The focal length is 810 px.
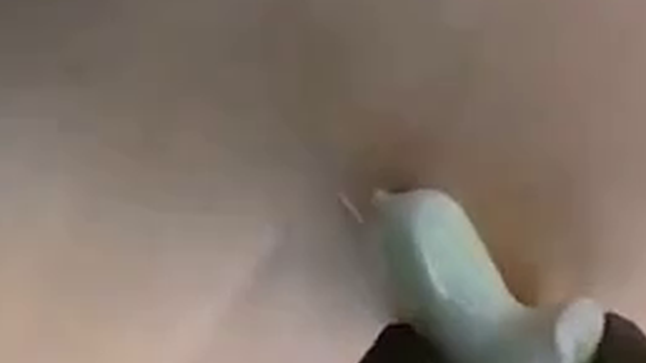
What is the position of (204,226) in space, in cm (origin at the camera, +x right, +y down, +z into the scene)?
(-1.5, 0.6, 10.9)

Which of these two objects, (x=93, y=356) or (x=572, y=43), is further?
(x=93, y=356)

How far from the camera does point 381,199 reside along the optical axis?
0.343ft

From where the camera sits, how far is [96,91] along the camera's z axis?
0.10 m

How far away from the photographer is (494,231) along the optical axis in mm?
106

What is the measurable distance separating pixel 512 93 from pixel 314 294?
0.04 meters

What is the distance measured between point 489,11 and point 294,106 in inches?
1.03

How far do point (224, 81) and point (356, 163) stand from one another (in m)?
0.02

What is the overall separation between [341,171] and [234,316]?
0.03m

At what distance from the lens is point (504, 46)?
9.6 centimetres

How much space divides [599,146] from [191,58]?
0.05m

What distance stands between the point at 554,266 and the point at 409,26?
0.04 m

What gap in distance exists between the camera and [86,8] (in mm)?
99

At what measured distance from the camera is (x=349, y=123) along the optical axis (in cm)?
10.2

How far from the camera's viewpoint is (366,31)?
0.318 feet

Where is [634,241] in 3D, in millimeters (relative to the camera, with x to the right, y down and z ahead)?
(42, 8, 105)

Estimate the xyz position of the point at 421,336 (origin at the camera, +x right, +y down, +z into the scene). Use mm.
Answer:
(13, 19, 99)

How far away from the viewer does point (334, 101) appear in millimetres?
101

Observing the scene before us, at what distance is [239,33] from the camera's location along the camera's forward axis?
98 mm
